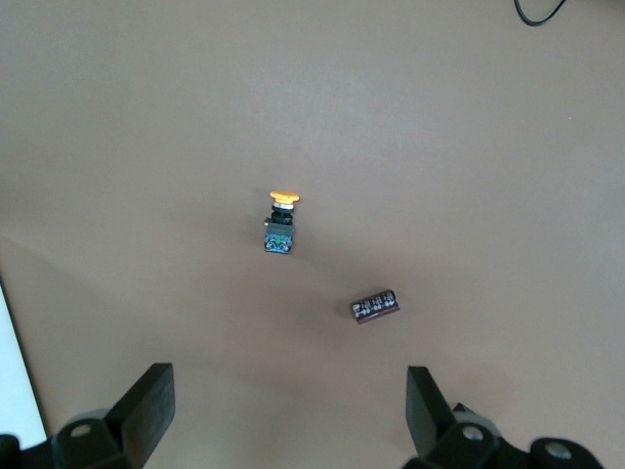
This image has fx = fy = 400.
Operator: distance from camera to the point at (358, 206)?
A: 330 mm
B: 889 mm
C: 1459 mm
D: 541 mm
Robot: D
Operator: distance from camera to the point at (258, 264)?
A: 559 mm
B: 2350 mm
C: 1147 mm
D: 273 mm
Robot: A
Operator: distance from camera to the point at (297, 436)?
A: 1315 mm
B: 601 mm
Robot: B
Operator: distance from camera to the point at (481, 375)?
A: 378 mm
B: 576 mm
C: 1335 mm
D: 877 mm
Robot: B
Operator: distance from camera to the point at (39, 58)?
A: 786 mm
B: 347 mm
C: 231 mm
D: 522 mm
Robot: D
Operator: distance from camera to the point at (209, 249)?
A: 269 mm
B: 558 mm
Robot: B
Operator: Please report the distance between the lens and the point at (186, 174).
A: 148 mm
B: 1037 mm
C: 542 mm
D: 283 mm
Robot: C
